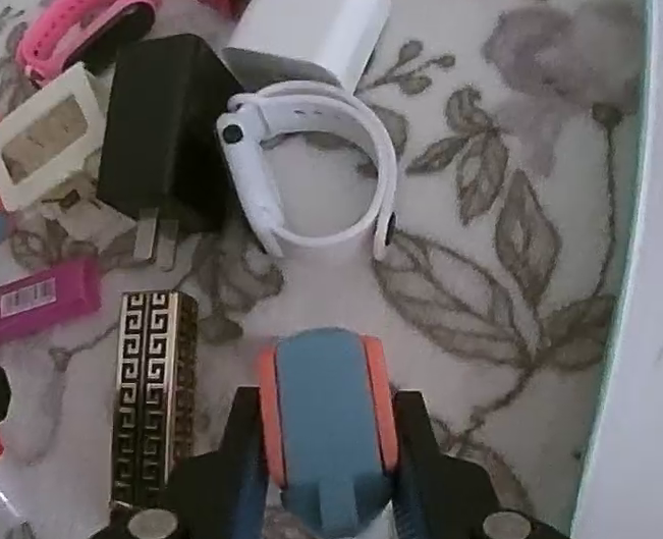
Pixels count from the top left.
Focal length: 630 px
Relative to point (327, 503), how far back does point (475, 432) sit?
roughly 2.6 in
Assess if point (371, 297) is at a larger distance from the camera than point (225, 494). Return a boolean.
true
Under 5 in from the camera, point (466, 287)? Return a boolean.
false
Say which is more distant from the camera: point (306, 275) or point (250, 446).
point (306, 275)
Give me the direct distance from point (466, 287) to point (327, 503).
roughly 3.6 in
